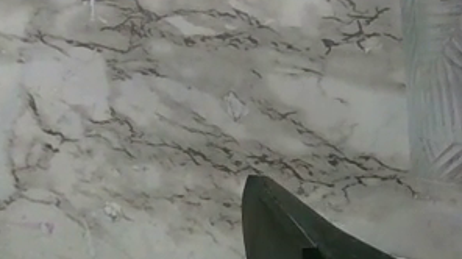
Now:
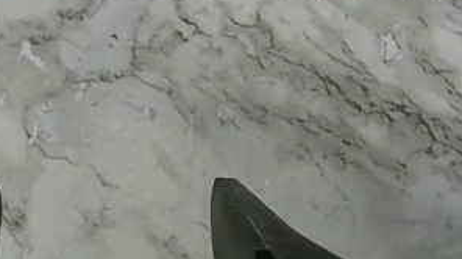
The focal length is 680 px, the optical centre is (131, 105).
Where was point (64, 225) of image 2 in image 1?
out of view
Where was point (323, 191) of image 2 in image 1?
[222, 255]
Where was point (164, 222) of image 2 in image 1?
out of view
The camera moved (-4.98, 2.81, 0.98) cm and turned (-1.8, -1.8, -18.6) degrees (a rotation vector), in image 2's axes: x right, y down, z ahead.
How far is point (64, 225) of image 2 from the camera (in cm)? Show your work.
In image 1: out of view, so can't triangulate
Estimated depth ≈ 30.7 cm
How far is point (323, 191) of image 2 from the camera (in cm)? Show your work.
In image 1: (222, 255)
Lens distortion: small
With the camera's turn undone = (222, 255) rotated by (1.8, 1.8, 18.6) degrees = (194, 258)
Shift in x = 194 - 323 = -129 px
Pixels from centre = 194 - 131 = 63 px
Depth = (focal length · move right - pixels from centre · move ahead) / shift = (680 · (-4.98) - 63 · 0.98) / (-129) = (-3386.4 - 61.74) / (-129) = -3448.14 / (-129) = 26.7 cm
